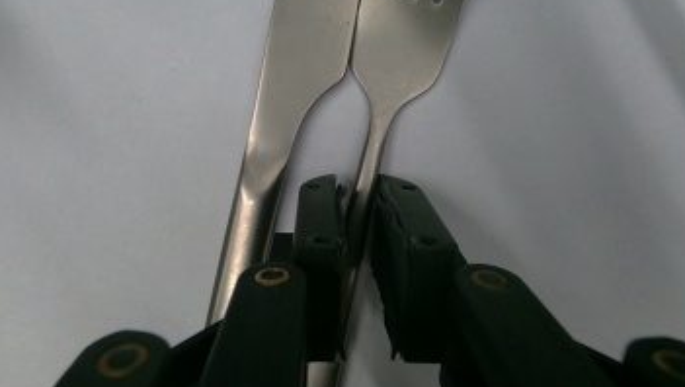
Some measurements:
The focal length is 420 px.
How far is the knife at <301, 61> from where the picture was taken?
A. 4.0 inches
B. 2.1 inches
-> A
Let me know the depth of pixel <443, 133>.
A. 4.1 inches
B. 5.8 inches
-> A
What depth would a depth sensor at the camera report for pixel <6, 18>?
A. 24.7 inches
B. 13.5 inches
C. 4.0 inches
D. 7.3 inches
-> C
